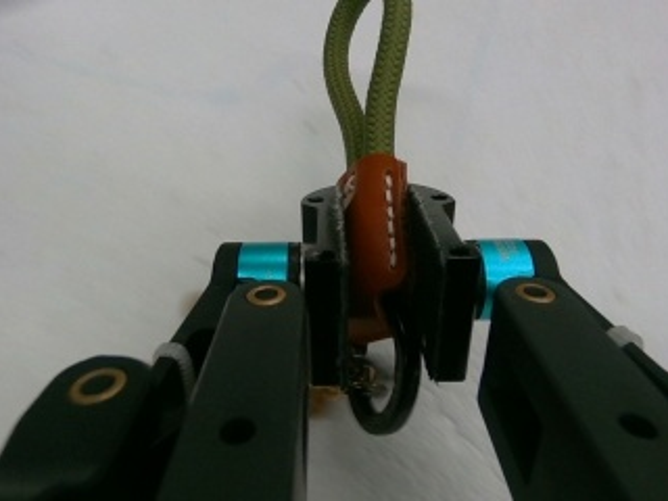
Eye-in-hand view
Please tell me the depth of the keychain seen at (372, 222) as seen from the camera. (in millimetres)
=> 100 millimetres
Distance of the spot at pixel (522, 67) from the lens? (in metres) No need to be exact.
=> 0.17 metres
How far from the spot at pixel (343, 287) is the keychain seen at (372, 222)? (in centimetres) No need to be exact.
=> 2 centimetres
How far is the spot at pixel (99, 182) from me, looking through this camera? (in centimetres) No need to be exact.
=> 15 centimetres
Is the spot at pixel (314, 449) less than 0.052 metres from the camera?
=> no
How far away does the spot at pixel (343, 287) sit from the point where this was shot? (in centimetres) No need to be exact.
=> 9 centimetres
